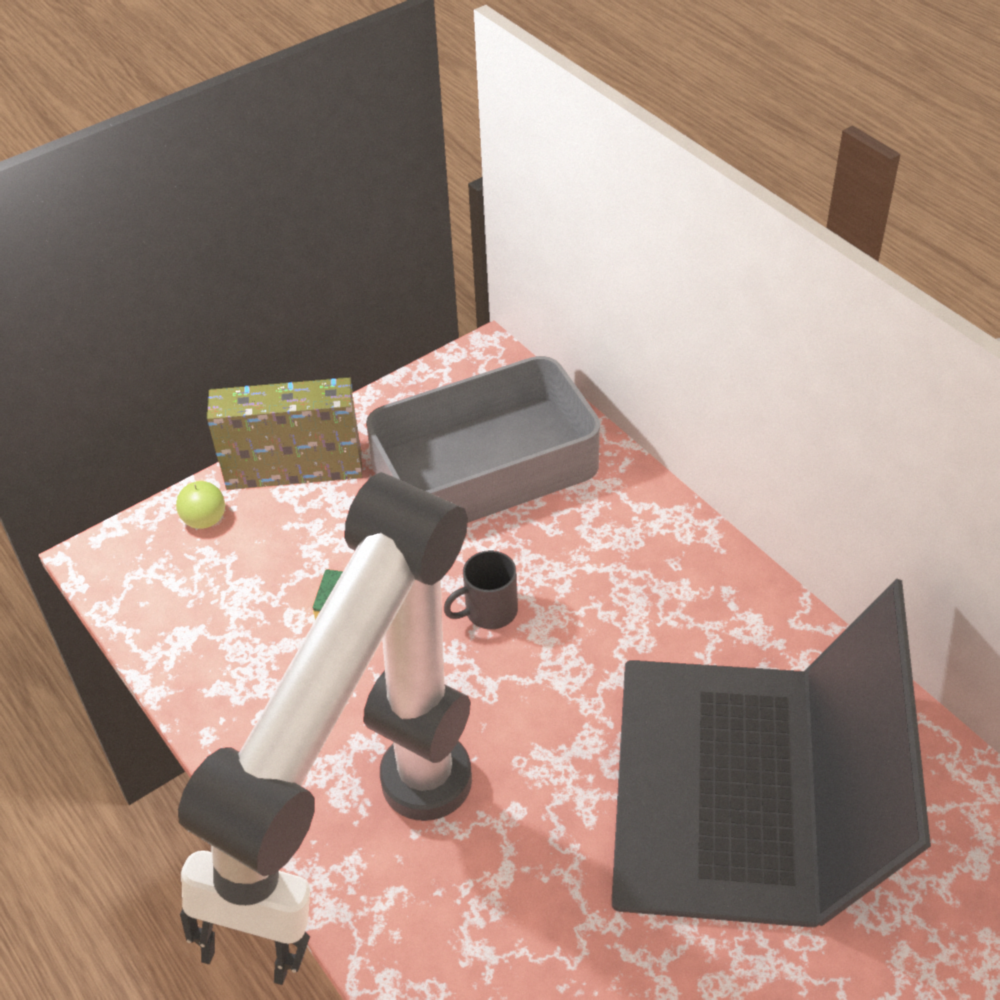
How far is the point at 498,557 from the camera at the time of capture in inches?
75.73

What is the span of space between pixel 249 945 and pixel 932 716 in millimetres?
1378

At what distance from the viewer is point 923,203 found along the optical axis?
3998mm

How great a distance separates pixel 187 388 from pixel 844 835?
3.970 ft

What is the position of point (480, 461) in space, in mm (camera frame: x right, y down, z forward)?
(-29, -58, 2141)

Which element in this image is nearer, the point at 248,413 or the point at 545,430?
the point at 248,413

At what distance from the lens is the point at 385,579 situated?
1.393 metres

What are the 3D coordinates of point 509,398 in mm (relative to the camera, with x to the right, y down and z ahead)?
(15, -157, 2201)

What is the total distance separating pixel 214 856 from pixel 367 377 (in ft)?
4.105

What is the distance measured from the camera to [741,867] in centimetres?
167.1

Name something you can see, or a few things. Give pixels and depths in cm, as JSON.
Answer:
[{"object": "box", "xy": [285, 433], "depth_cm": 204.6}, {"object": "mug", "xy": [487, 602], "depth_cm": 188.8}]

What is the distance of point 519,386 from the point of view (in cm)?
219.1

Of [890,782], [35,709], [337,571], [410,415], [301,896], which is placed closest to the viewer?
[301,896]

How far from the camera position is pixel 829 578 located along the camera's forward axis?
1903 mm

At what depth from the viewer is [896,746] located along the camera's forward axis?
1578mm

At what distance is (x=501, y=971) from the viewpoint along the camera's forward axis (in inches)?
63.32

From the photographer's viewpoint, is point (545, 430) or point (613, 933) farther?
point (545, 430)

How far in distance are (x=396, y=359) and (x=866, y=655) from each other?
3.573ft
